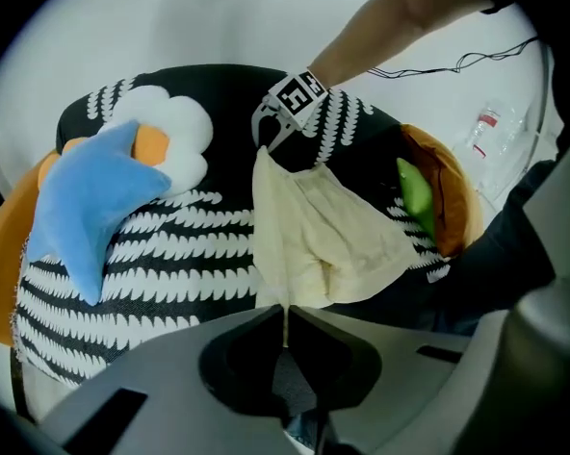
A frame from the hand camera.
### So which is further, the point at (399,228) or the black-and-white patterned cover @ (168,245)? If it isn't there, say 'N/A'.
That's the point at (399,228).

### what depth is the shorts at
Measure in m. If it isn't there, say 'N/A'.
That's 0.279 meters.

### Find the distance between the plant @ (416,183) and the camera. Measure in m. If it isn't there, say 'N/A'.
N/A

